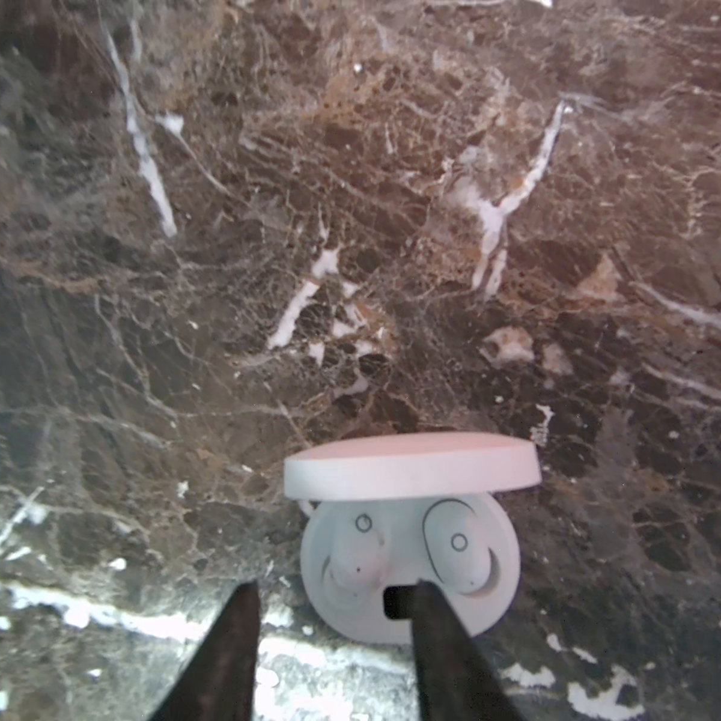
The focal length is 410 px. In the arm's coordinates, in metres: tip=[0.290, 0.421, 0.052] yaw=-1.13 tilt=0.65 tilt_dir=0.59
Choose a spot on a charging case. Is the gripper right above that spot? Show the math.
Charging case: pixel (344, 623)
Going straight down, the gripper lands at: (333, 587)
Offset right in the image ≈ 0.002 m
Offset up in the image ≈ -0.010 m
Image right, in the arm's axes = (cos(yaw), sin(yaw)) = (cos(-1.13), sin(-1.13)) = (0.427, -0.904)
Image up, in the arm's axes = (-sin(yaw), cos(yaw)) = (0.904, 0.427)
Move = offset right × image right + offset up × image up = 0.002 × (0.427, -0.904) + (-0.010) × (0.904, 0.427) = (-0.008, -0.006) m
New position = tip + move = (0.290, 0.421) + (-0.008, -0.006) = (0.282, 0.415) m
Distance to move = √((-0.008)² + (-0.006)²) = 0.010 m
Lined up (within 0.02 m)? 0.010 < 0.02, so yes
